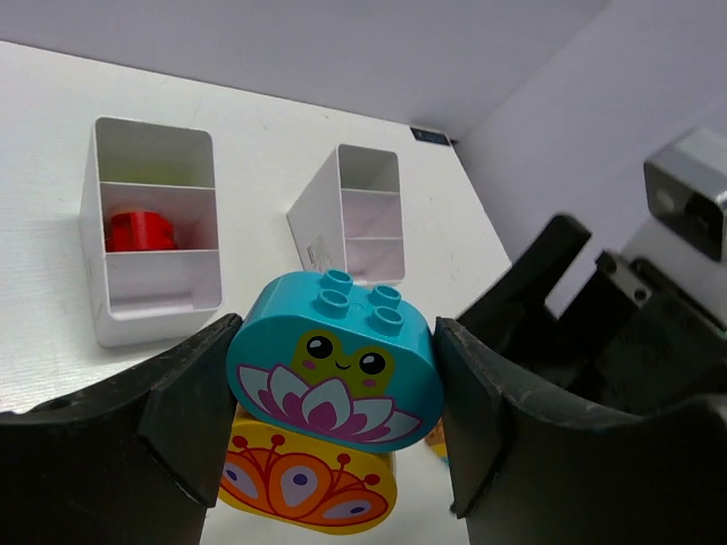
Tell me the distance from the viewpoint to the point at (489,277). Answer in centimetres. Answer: That's 78.4 cm.
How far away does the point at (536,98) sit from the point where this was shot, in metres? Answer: 0.852 m, roughly.
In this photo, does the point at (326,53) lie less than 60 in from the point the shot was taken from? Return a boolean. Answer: True
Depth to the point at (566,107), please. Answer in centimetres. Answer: Roughly 81.2 cm from the viewpoint.
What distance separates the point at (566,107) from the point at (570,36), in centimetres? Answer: Around 12.0 cm.
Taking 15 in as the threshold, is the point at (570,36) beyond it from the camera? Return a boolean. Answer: True
